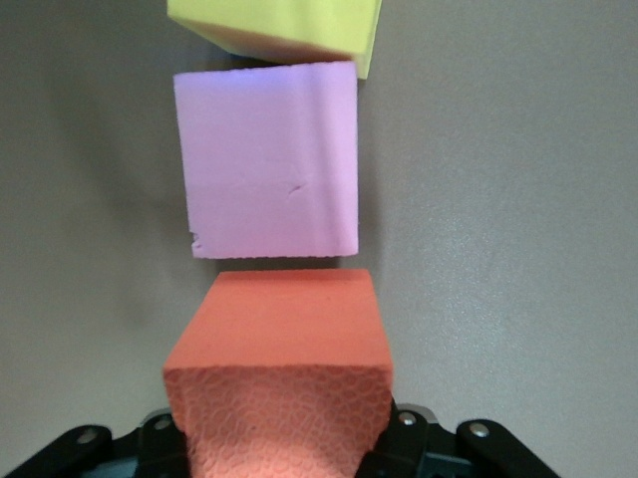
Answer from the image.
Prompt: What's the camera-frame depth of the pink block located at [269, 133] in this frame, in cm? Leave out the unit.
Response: 12.6

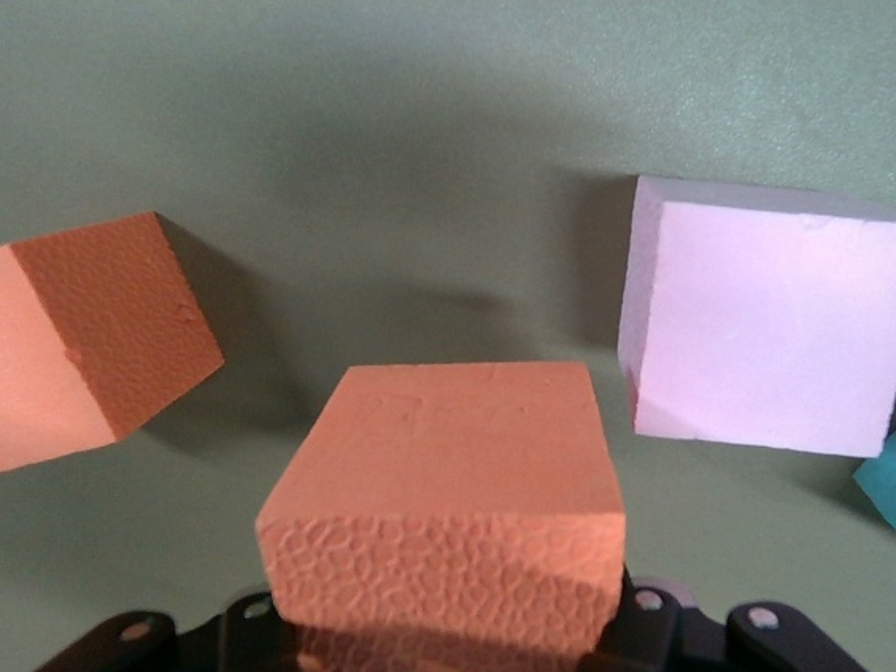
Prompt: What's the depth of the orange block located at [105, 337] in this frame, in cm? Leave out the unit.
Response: 17.6

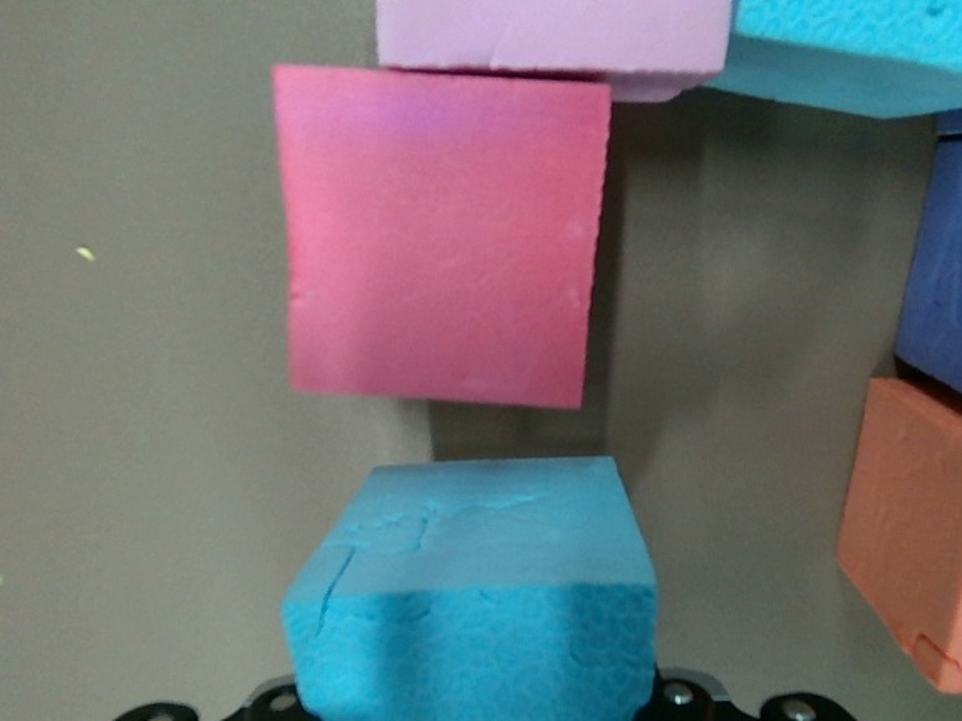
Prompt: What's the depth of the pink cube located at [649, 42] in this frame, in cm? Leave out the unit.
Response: 10.8

